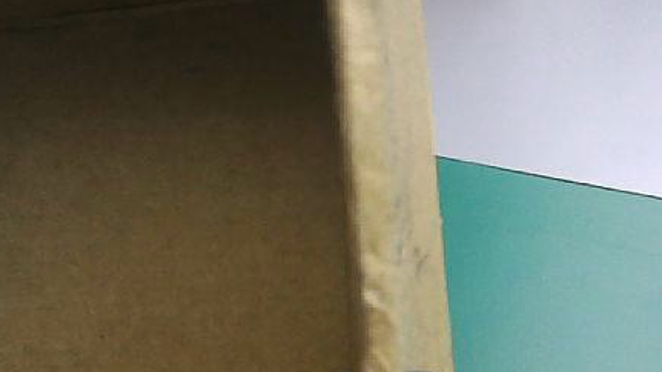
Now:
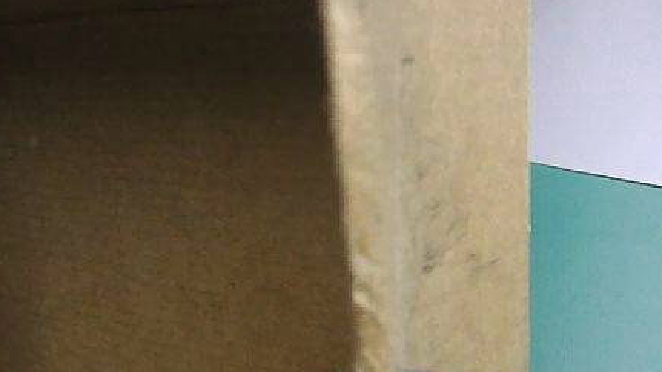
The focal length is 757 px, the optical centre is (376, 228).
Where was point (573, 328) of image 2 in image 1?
[500, 317]
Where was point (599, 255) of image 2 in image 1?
[525, 249]
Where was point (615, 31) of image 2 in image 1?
[552, 36]
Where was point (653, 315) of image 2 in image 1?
[573, 304]
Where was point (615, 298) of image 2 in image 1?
[539, 289]
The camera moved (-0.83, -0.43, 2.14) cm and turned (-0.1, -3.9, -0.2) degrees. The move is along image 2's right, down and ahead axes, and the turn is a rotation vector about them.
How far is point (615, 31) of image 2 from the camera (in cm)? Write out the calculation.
Same point in image 1: (552, 36)
Lens distortion: small
With the camera's turn undone = (552, 36) rotated by (0.1, 3.9, 0.2) degrees = (608, 32)
Shift in x = 608 − 615 = -7 px, too small to triangulate
Estimated depth ≈ 202.2 cm
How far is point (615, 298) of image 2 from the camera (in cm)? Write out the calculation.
Same point in image 1: (539, 289)
Lens distortion: small
With the camera's turn undone = (539, 289) rotated by (0.1, 3.9, 0.2) degrees = (594, 289)
Shift in x = 594 − 615 = -21 px
Pixels from centre = 594 − 376 = 218 px
Depth = (focal length × move right − pixels from centre × move ahead) / shift = (757 × (-0.83) − 218 × 2.14) / (-21) = (-628.31 − 466.52) / (-21) = -1094.83 / (-21) = 52.1 cm
